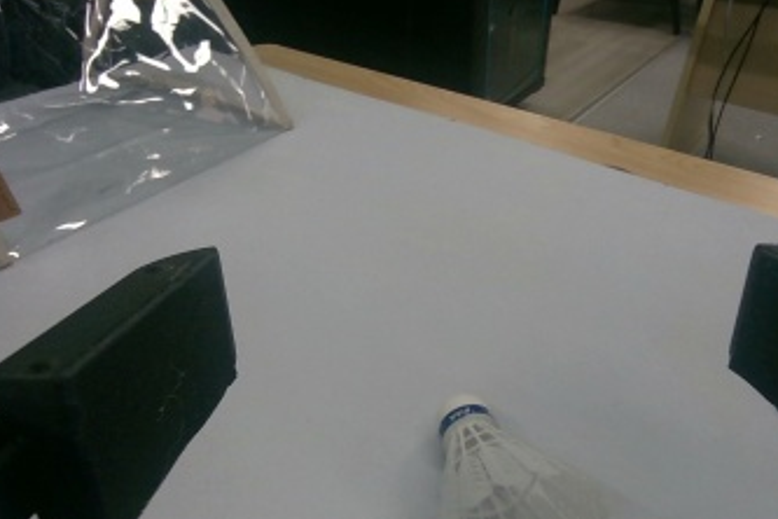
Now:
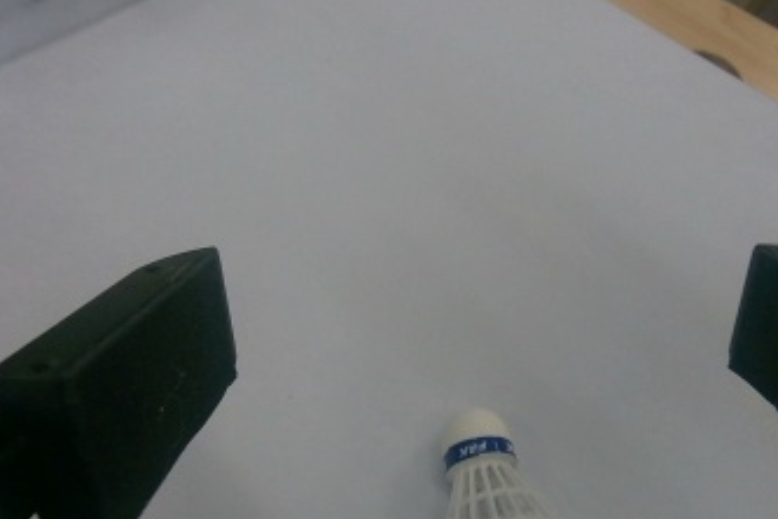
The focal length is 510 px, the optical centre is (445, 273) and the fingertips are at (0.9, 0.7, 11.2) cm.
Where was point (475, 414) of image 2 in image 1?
[462, 396]
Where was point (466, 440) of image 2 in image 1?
[451, 412]
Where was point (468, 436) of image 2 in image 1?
[453, 408]
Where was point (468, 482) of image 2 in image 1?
[457, 442]
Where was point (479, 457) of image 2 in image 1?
[464, 419]
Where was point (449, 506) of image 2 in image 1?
[445, 474]
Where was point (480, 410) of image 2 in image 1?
[465, 399]
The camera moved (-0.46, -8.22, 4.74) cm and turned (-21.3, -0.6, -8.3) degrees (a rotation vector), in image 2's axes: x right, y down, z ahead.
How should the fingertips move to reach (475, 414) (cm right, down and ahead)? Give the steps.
Match in image 1: (462, 396)
Lens distortion: small
Corrected for the turn = (462, 396) rotated by (21.3, 0.6, 8.3) degrees = (463, 206)
Disparity in y = 206 − 414 = -208 px
Pixels from centre = 206 − 273 = -67 px
Depth = (focal length × move down − pixels from centre × move ahead) ÷ disparity = (510 × (-8.22) − (-67) × 4.74) ÷ (-208) = (-4192.2 − (-317.58)) ÷ (-208) = -3874.62 ÷ (-208) = 18.6 cm
Right of the camera = (x − centre x) × depth ÷ focal length = (475 − 445) × 18.6 ÷ 510 = 1.1 cm
Down from the camera = (y − centre y) × depth ÷ focal length = (414 − 273) × 18.6 ÷ 510 = 5.1 cm
From the fingertips = (right, down, depth) − fingertips = (1.1, 5.1, 18.6) − (0.9, 0.7, 11.2) = (0.2, 4.4, 7.4) cm
Would the fingertips close on that exact spot? no
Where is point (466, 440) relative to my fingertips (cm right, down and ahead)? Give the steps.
Match in image 1: (451, 412)
Lens distortion: small
Corrected for the turn = (451, 412) rotated by (21.3, 0.6, 8.3) degrees = (450, 219)
Disparity in y = 219 − 440 = -221 px
Pixels from centre = 219 − 273 = -54 px
Depth = (focal length × move down − pixels from centre × move ahead) ÷ disparity = (510 × (-8.22) − (-54) × 4.74) ÷ (-221) = (-4192.2 − (-255.96)) ÷ (-221) = -3936.24 ÷ (-221) = 17.8 cm
Right of the camera = (x − centre x) × depth ÷ focal length = (466 − 445) × 17.8 ÷ 510 = 0.7 cm
Down from the camera = (y − centre y) × depth ÷ focal length = (440 − 273) × 17.8 ÷ 510 = 5.8 cm
From the fingertips = (right, down, depth) − fingertips = (0.7, 5.8, 17.8) − (0.9, 0.7, 11.2) = (-0.2, 5.1, 6.6) cm
Would the fingertips close on that exact spot? no
